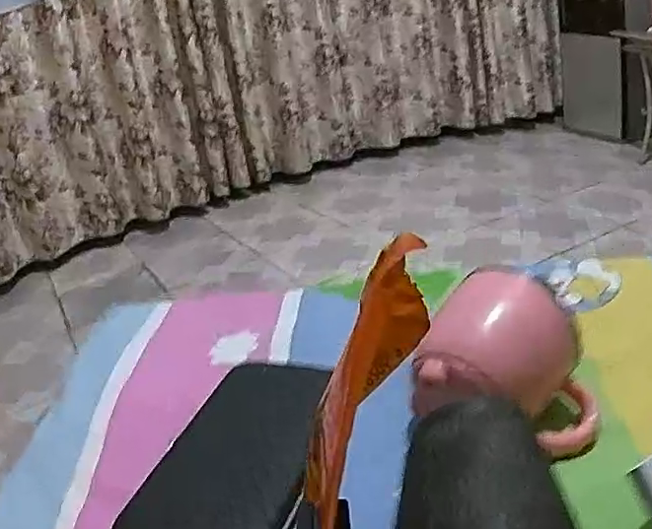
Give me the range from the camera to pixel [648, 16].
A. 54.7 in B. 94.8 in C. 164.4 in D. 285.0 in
B
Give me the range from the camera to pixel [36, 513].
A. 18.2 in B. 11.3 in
B
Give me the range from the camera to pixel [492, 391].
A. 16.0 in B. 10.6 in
B
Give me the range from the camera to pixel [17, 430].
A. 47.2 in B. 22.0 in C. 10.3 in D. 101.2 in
A
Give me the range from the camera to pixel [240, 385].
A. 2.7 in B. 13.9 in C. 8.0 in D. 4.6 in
B
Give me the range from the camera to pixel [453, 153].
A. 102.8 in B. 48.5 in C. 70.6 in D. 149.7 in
A
